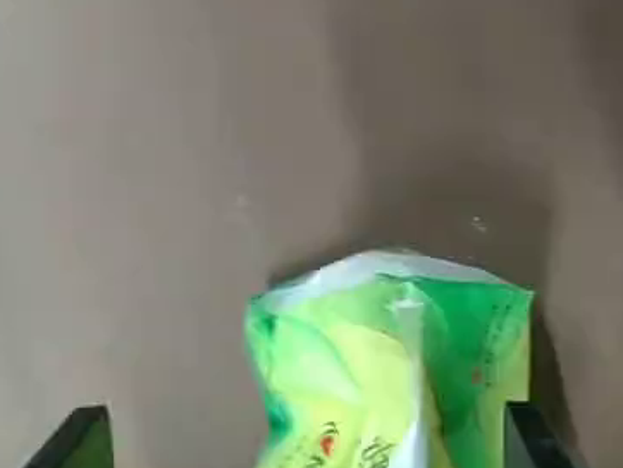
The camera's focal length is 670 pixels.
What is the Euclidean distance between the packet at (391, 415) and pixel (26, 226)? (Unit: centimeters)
16.1 centimeters

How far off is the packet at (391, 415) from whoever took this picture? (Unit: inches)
7.9 inches

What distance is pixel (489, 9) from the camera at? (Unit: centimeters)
26.2 centimeters

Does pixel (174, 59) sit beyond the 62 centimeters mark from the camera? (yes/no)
No

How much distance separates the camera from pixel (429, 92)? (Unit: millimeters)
266 millimeters

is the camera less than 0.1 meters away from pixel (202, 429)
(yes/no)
No

